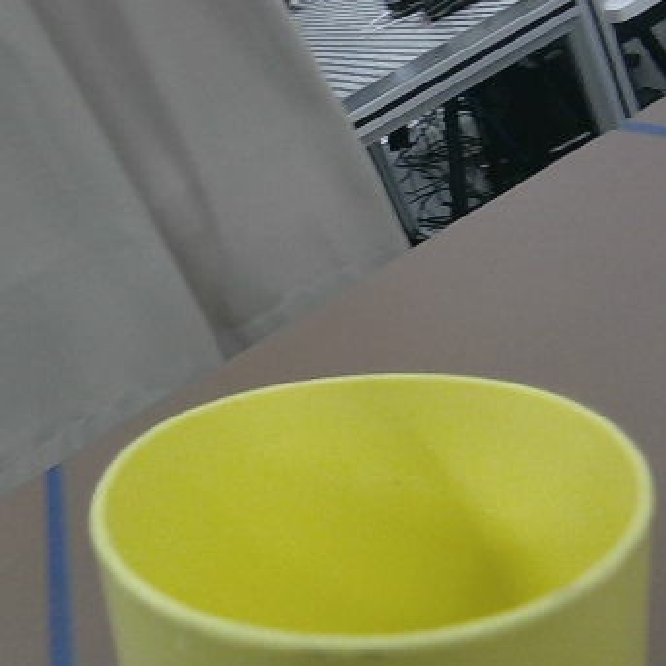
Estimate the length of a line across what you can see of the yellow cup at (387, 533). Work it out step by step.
Real span ≈ 7.2 cm
Endpoints: (92, 533), (649, 533)
Span in pixels = 649 - 92 = 557 px
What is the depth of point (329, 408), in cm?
16.1
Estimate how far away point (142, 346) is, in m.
0.701
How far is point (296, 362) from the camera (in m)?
0.532
